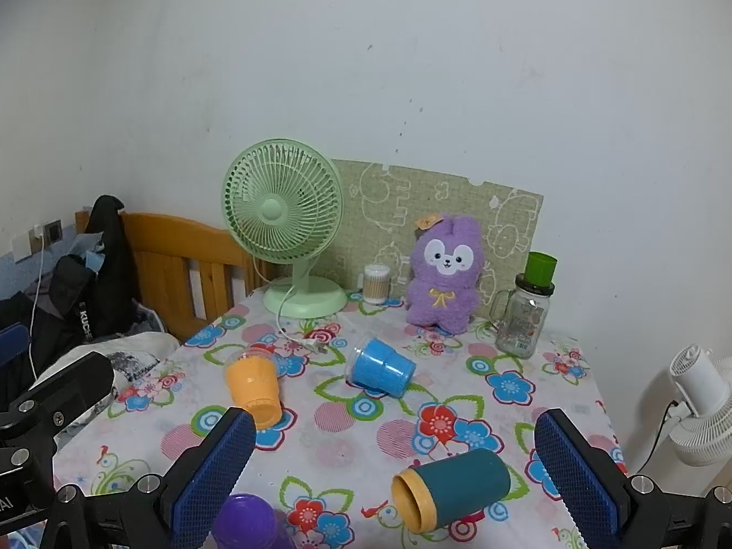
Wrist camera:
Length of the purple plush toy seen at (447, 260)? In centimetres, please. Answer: About 21.5 cm.
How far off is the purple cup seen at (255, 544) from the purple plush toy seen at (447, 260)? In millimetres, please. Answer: It comes to 538 mm.
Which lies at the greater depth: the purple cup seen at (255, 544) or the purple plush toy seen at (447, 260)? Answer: The purple plush toy is deeper.
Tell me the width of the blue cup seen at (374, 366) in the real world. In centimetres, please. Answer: I'd say 8.3 cm.
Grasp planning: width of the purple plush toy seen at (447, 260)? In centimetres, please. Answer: Best guess: 12.5 cm.
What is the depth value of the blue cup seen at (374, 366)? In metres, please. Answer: Its depth is about 0.439 m.
